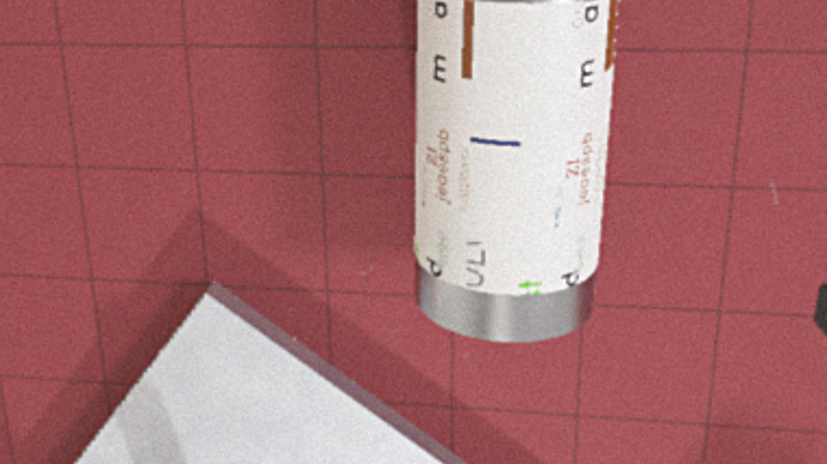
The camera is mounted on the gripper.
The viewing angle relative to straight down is 25 deg.
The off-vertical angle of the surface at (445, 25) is 47 deg.
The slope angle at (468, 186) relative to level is 23 deg.
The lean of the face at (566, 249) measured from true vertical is 51 deg.
